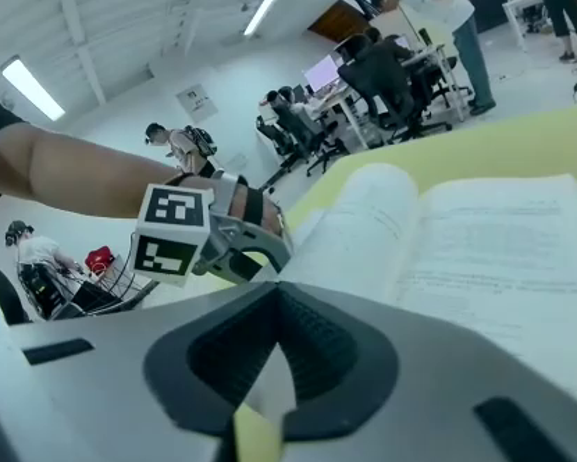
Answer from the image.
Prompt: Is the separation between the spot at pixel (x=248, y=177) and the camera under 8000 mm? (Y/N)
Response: Y.

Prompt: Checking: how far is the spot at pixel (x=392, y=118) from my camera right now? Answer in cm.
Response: 144.9 cm.

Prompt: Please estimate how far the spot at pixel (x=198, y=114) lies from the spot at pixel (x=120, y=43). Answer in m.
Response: 1.571 m.

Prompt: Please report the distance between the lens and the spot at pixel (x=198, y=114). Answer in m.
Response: 2.838 m.

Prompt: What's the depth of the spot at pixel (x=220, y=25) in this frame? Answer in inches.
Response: 96.7 in.

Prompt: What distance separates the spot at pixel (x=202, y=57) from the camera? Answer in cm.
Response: 270.9 cm.

